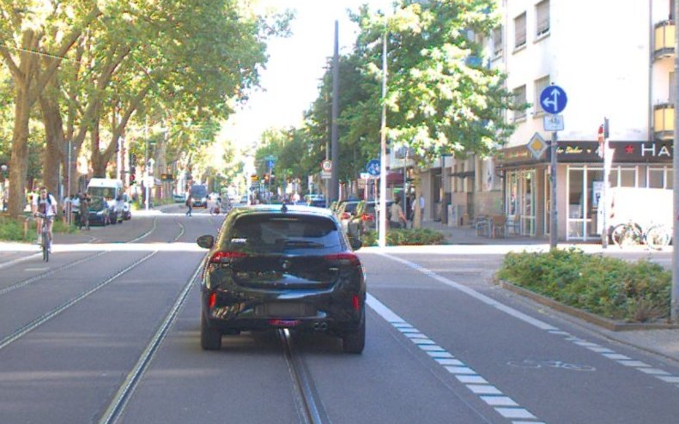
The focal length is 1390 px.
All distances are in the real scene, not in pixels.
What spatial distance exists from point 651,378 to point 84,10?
43.1 m

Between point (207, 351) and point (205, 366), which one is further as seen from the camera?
point (207, 351)

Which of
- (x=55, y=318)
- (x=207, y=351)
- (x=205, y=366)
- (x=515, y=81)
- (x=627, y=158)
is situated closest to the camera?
(x=205, y=366)

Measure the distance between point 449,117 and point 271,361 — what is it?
114 feet

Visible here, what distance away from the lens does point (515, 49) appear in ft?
188

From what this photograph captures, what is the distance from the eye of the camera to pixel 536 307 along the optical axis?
2251cm

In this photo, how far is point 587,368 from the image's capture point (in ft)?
45.9

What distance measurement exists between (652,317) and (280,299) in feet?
24.5

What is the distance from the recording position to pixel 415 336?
16.5 meters

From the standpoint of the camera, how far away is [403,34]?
49474 millimetres

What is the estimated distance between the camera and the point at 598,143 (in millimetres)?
44656

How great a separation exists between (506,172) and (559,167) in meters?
8.96

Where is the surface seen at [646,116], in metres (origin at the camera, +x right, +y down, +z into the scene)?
(10.84, -3.23, 49.46)

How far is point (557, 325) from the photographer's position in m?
19.1

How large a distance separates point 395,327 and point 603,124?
2832 centimetres

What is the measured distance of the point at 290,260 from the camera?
13242 millimetres

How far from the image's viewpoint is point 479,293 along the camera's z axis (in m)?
24.7

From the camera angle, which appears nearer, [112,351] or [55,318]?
[112,351]

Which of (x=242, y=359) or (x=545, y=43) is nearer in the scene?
(x=242, y=359)

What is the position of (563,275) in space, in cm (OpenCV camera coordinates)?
(376, 101, 2358)

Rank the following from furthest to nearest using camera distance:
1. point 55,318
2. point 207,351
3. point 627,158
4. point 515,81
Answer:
point 515,81 → point 627,158 → point 55,318 → point 207,351

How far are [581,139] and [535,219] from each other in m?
5.20

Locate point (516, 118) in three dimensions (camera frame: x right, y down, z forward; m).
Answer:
(7.25, -3.68, 57.43)
